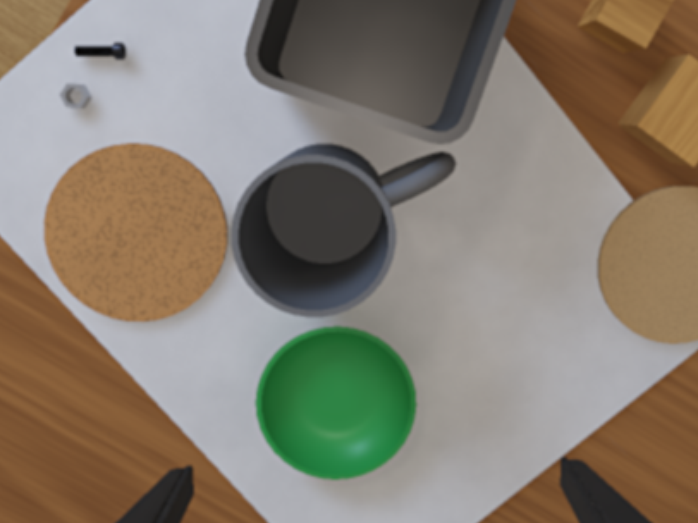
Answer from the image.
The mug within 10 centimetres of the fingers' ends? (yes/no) No.
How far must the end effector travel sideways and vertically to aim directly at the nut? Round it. 15 centimetres to the left / 8 centimetres up.
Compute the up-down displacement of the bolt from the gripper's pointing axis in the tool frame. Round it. 10 centimetres up.
